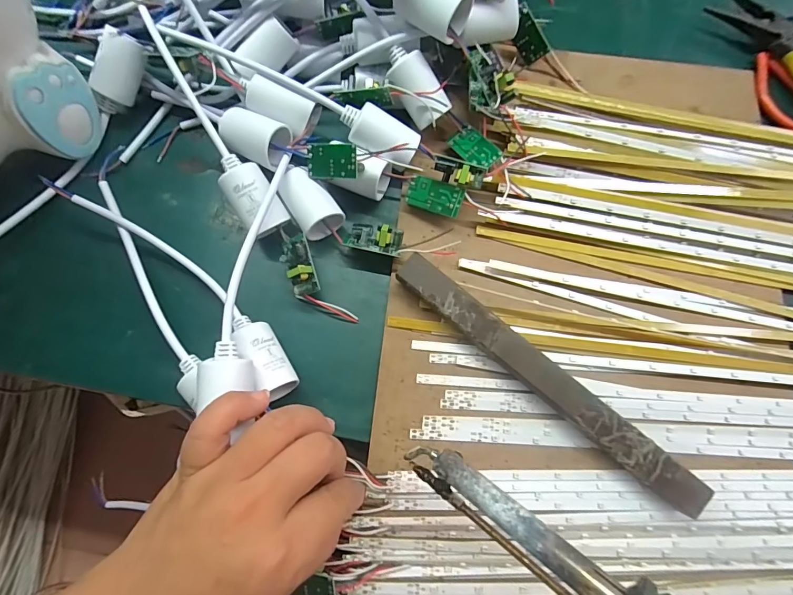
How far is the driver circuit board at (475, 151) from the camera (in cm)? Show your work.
Opposite edges: (455, 133), (494, 164)
Actual size ~ 3.5 cm
Size in pixels = sqrt((494 - 455)**2 + (164 - 133)**2) = 50 px
Focal length ~ 400 px
Distance = focal length * actual size / size in pixels = 400 * 3.5 / 50 = 28.0 cm
